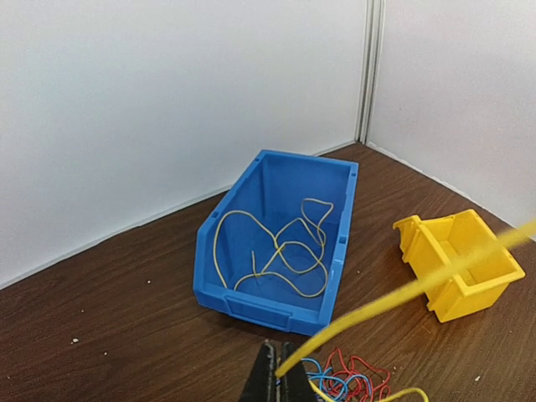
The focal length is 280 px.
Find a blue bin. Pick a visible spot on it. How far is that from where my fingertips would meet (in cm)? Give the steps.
Where the fingertips would meet: at (278, 355), depth ≈ 9.3 cm
Blue bin: at (270, 190), depth ≈ 46.4 cm
Ahead = object depth - fingertip depth = 46.4 - 9.3 = 37.1 cm
Right of the fingertips ≈ -0.8 cm
Down from the fingertips ≈ -8.4 cm
Total distance = sqrt(ahead^2 + right^2 + down^2) = sqrt(37.1^2 + (-0.8)^2 + (-8.4)^2) = 38.0 cm
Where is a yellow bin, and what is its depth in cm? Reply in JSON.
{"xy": [430, 242], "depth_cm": 31.7}
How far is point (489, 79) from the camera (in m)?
0.425
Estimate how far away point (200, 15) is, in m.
0.375
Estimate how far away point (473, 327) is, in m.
0.291
